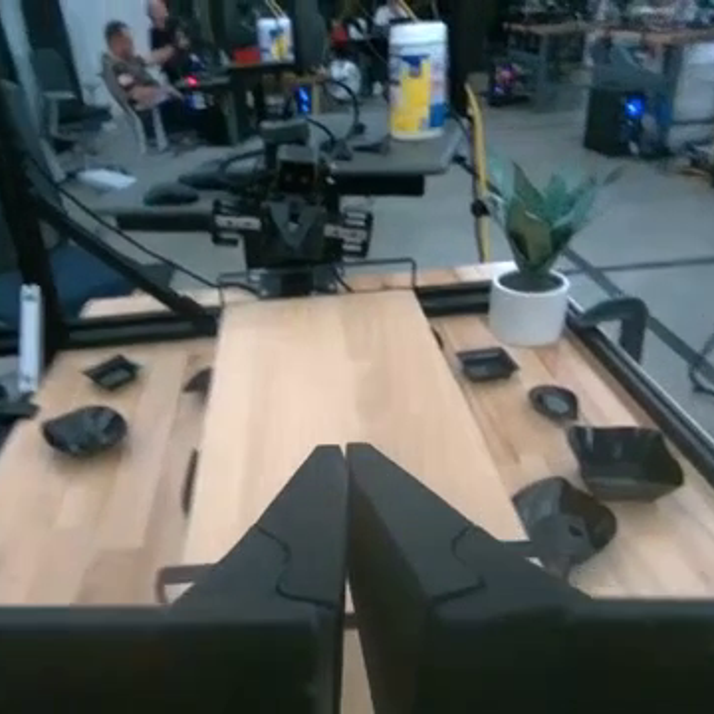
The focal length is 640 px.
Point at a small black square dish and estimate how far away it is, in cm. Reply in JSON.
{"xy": [629, 467], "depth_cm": 57.3}
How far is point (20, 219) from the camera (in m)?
0.847
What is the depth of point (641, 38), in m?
4.623
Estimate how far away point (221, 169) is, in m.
1.404
